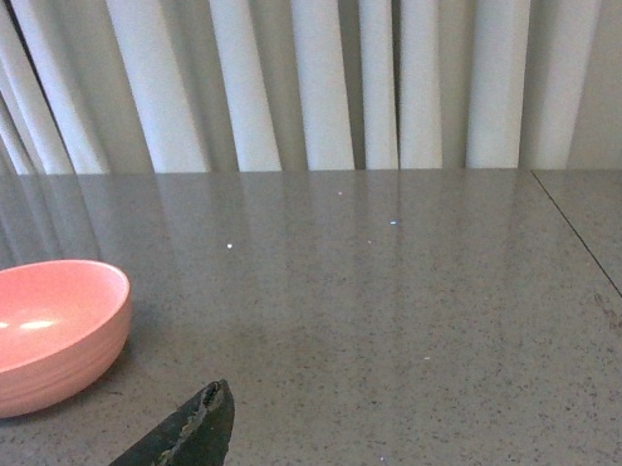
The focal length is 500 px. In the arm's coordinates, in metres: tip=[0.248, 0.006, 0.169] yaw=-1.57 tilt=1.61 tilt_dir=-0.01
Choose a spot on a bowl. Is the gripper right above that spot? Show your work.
Bowl: pixel (54, 317)
Going straight down, the gripper lands: below the image
Offset right in the image ≈ -0.268 m
Offset up in the image ≈ 0.249 m
Image right, in the arm's axes = (cos(yaw), sin(yaw)) = (cos(-1.57), sin(-1.57)) = (0.001, -1.000)
Image up, in the arm's axes = (-sin(yaw), cos(yaw)) = (1.000, 0.001)
Move = offset right * image right + offset up * image up = -0.268 * (0.001, -1.000) + 0.249 * (1.000, 0.001) = (0.249, 0.268) m
New position = tip + move = (0.248, 0.006) + (0.249, 0.268) = (0.497, 0.274) m
Length of the move = sqrt(0.249^2 + 0.268^2) = 0.366 m
Lined up (within 0.02 m)? 0.366 >= 0.02, so no
